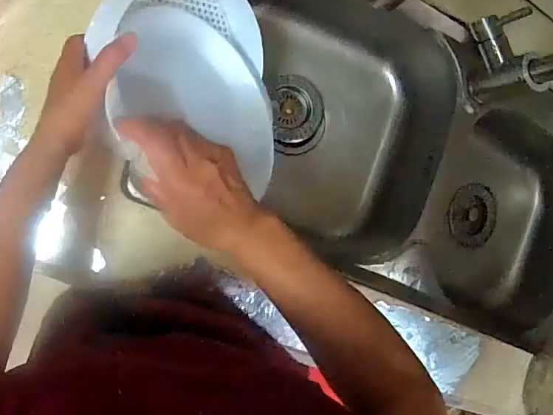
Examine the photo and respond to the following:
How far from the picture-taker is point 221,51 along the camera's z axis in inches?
19.66

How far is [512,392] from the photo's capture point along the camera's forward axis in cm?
60.4

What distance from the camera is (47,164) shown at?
0.33m

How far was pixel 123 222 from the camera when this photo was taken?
1.599 feet

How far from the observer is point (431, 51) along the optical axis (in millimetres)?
618

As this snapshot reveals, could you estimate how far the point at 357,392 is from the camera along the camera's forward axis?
12.78 inches

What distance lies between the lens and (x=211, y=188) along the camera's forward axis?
34.2 cm

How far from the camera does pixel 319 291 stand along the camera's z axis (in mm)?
358

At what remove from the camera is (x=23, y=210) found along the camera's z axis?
1.048 feet

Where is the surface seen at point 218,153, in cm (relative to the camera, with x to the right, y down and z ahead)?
(-4.4, -4.2, 35.3)
